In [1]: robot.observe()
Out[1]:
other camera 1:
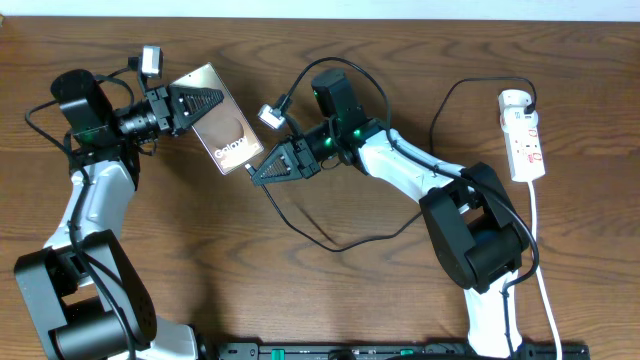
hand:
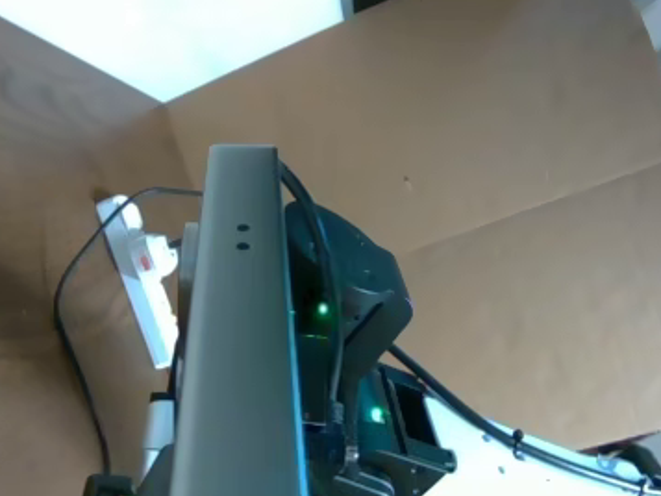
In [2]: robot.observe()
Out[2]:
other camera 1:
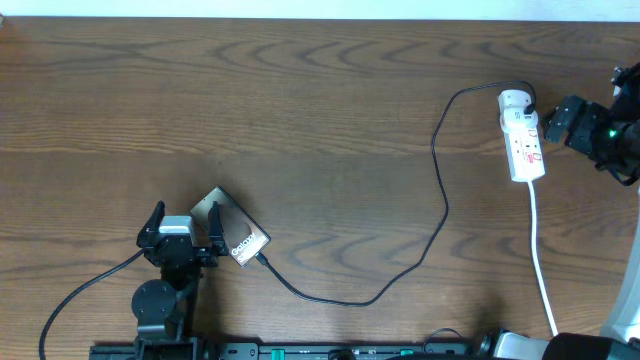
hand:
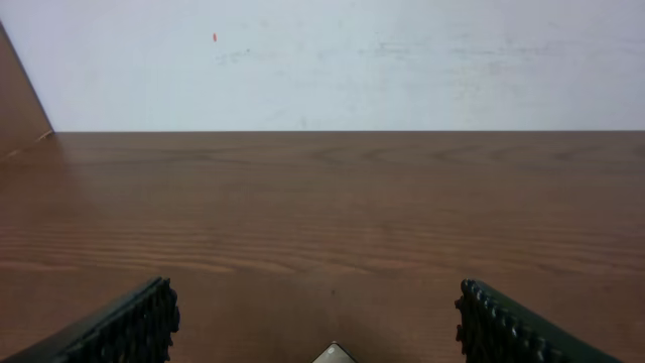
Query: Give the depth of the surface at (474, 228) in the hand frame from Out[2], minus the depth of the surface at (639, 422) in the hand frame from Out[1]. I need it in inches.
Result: -25.4 inches
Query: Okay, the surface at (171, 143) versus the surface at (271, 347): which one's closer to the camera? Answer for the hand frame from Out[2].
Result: the surface at (271, 347)
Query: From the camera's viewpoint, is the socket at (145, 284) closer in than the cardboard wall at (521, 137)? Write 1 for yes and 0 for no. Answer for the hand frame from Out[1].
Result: 1
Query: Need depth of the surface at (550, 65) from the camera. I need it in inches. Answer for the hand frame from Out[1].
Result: about 40.6 inches
